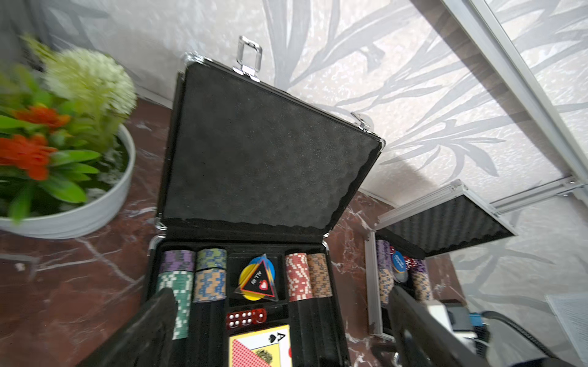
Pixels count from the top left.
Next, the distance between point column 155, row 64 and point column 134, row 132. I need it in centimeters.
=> 12.9 cm
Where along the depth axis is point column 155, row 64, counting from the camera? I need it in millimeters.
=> 378 mm
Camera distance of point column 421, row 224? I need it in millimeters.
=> 490 mm
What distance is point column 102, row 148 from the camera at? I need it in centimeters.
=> 21.4 cm
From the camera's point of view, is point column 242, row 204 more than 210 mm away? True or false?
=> true
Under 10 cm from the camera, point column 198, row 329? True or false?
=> false
